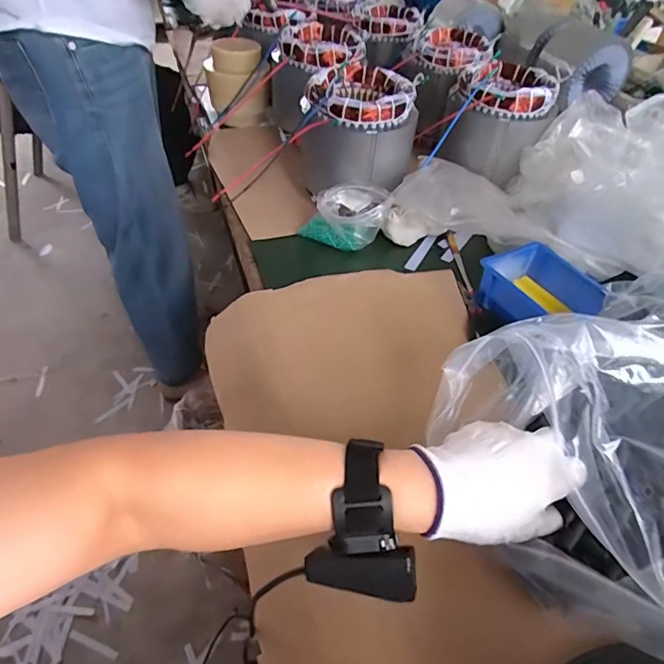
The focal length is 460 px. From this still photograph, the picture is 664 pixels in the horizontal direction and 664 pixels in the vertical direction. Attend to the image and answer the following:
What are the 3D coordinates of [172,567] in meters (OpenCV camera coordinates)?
(-0.364, 0.539, 1.065)

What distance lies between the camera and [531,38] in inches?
42.94

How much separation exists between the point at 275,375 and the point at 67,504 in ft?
0.87

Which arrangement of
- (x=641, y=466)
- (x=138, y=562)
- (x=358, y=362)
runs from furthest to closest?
(x=138, y=562) > (x=358, y=362) > (x=641, y=466)

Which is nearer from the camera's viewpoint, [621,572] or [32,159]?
[621,572]

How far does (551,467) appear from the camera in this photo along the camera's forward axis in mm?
300

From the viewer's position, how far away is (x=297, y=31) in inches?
32.20

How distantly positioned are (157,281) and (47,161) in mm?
1801

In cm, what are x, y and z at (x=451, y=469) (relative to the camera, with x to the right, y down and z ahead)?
(7.6, 8.7, 29.5)

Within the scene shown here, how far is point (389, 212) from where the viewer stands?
62.4 cm

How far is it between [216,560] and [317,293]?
619 millimetres

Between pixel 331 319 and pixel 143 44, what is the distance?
66.1cm

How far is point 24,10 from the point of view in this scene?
26.87 inches

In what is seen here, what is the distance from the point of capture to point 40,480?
0.787 feet

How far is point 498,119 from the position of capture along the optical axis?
26.29 inches

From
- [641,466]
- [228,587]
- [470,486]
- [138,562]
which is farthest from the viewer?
[138,562]

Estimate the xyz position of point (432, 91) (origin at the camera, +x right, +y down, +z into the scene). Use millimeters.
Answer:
(175, -418, 807)

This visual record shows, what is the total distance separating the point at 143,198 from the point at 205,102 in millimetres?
249

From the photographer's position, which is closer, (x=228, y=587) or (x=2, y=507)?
(x=2, y=507)

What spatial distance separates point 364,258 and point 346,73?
272 millimetres

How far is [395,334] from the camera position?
519 millimetres

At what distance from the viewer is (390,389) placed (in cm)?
47.9

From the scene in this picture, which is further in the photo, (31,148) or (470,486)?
(31,148)
